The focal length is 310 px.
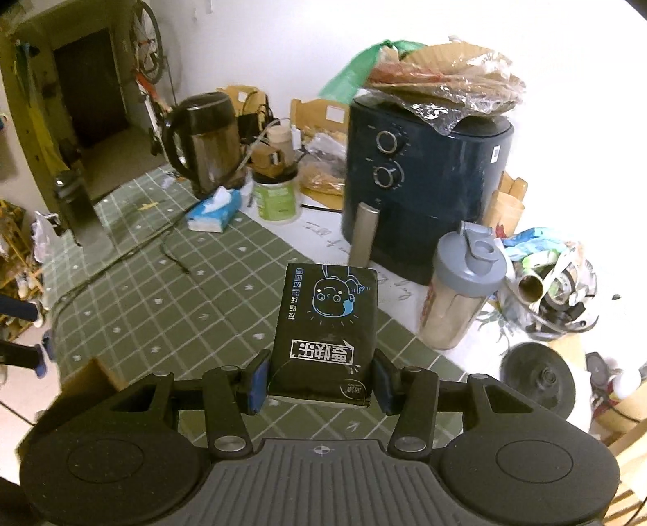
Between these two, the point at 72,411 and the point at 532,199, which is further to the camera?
the point at 532,199

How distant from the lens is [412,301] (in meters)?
0.48

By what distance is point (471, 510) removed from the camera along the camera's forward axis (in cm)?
3.7

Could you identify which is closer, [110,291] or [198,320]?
[198,320]

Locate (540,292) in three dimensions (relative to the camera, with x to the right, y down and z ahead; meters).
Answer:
(0.237, 0.028, 0.274)

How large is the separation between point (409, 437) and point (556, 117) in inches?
26.19

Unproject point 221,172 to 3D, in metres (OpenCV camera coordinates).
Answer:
(-0.246, -0.223, 0.698)

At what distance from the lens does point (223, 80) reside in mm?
1284

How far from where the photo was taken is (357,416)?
0.35 metres

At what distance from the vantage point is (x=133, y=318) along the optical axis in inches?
17.95

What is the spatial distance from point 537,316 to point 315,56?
0.94m

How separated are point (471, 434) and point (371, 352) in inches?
2.95

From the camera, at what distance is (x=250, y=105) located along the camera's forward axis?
1114mm

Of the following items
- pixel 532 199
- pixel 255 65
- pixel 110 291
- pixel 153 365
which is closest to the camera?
pixel 153 365

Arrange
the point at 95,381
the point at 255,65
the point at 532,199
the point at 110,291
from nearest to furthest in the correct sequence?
1. the point at 95,381
2. the point at 110,291
3. the point at 532,199
4. the point at 255,65

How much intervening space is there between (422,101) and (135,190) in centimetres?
84.6

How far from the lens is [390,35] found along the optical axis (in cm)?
61.5

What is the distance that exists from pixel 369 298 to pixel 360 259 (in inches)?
12.47

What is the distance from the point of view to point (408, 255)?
46.2cm

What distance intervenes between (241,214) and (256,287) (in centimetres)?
22.9

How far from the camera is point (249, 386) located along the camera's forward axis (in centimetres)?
10.1

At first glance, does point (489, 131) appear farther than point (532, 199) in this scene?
No

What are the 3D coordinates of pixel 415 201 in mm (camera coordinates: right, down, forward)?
(126, -85, 406)
